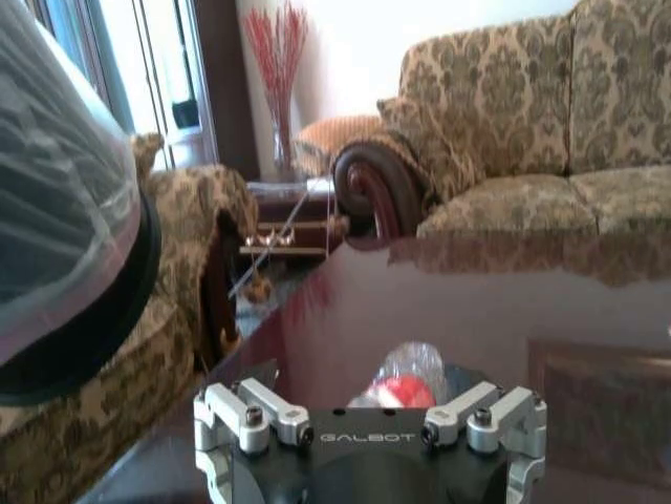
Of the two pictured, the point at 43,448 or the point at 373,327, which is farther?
the point at 43,448

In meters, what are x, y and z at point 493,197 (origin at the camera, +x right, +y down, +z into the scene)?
(0.526, -0.153, 1.170)

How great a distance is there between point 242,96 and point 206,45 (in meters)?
0.349

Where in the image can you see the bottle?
(404, 382)

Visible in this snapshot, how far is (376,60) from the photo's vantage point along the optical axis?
2.016 meters

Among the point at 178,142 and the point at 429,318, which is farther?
the point at 178,142

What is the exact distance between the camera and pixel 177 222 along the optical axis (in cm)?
93.6

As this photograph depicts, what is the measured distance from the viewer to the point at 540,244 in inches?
25.94

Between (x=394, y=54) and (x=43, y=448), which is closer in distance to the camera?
(x=43, y=448)

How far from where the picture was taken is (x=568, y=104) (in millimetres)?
1439

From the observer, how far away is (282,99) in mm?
2103

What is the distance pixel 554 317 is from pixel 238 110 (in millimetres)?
2236

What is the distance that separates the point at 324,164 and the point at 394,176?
0.512 m

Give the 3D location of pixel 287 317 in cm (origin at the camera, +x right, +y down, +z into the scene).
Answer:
(-8.3, 7.1, 54.0)

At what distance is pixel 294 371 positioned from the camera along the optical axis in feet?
1.375

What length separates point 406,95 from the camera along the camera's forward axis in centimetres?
169.5

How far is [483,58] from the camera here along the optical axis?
1.542 metres

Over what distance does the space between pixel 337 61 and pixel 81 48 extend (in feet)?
6.141
